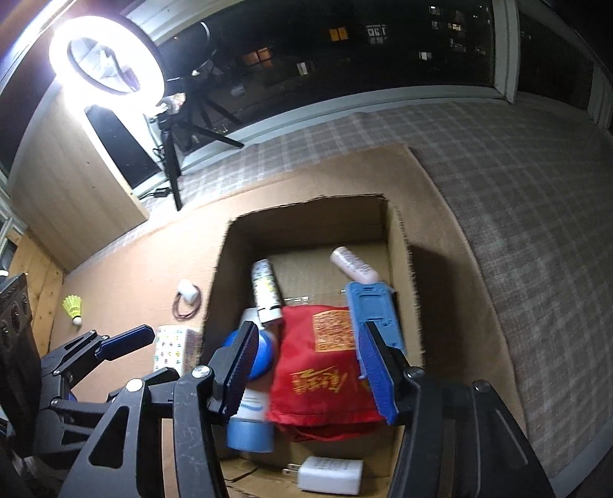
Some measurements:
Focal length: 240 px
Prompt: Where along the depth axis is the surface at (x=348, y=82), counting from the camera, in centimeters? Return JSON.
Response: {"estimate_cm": 39.2}

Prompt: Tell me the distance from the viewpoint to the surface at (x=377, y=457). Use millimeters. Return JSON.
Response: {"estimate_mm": 146}

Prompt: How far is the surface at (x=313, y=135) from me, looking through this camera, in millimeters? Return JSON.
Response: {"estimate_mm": 401}

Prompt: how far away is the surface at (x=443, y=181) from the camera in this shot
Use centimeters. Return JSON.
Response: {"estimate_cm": 27.1}

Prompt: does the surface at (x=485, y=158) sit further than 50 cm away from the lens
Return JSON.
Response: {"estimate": false}

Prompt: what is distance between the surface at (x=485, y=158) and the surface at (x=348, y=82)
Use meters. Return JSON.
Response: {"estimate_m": 0.317}

